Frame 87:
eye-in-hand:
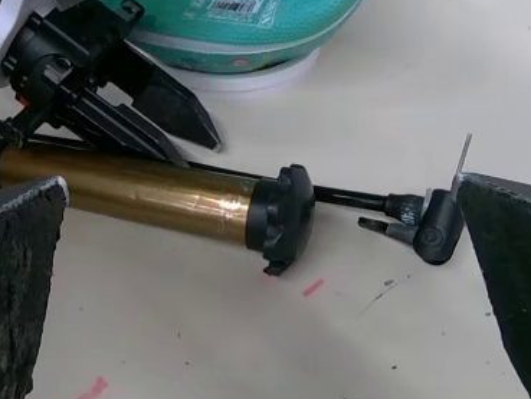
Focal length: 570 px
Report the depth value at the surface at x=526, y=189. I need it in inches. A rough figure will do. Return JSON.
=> {"estimate_in": 4}
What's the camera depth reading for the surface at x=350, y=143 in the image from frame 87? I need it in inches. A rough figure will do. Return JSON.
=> {"estimate_in": 12}
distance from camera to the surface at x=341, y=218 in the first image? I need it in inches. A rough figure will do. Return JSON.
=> {"estimate_in": 10}
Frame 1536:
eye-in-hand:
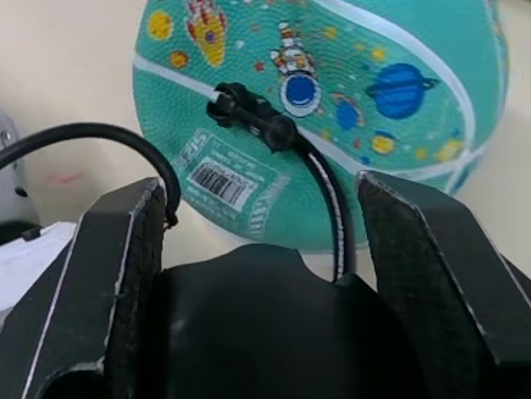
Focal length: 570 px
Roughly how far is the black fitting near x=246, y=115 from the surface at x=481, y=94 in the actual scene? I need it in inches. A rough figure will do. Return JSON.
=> {"estimate_in": 4}
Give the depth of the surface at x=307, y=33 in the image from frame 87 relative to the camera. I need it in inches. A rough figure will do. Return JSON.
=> {"estimate_in": 11}
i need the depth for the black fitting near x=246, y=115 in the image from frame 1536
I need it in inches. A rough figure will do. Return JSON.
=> {"estimate_in": 9}
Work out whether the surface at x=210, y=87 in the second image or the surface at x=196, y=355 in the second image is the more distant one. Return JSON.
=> {"estimate": "surface at x=210, y=87 in the second image"}
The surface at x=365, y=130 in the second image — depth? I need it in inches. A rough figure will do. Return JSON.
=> {"estimate_in": 9}
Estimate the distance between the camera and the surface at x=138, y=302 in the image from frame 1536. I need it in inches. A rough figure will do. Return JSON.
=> {"estimate_in": 3}
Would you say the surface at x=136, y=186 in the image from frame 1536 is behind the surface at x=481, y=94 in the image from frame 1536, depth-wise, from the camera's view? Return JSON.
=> {"estimate": false}
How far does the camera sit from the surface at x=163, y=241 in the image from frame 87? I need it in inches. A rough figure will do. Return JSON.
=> {"estimate_in": 10}
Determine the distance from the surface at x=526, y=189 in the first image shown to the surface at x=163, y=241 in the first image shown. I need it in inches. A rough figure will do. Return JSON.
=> {"estimate_in": 7}
